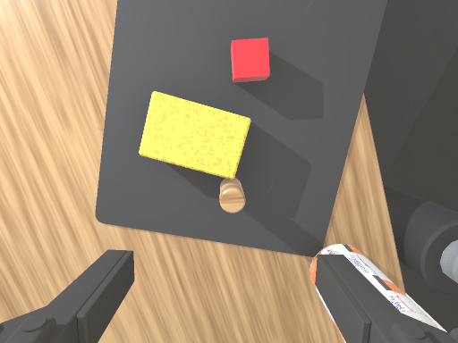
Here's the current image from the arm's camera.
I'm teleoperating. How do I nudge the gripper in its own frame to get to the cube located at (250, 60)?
Right 0.8 in, up 4.3 in and forward 6.5 in.
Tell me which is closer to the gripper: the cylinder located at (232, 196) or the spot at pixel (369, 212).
The cylinder located at (232, 196).
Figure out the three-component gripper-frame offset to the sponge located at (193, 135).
Left 1.2 in, up 1.7 in and forward 6.3 in.
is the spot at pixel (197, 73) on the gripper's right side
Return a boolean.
False
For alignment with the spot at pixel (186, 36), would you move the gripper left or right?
Left.
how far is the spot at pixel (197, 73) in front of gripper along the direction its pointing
7.8 in.
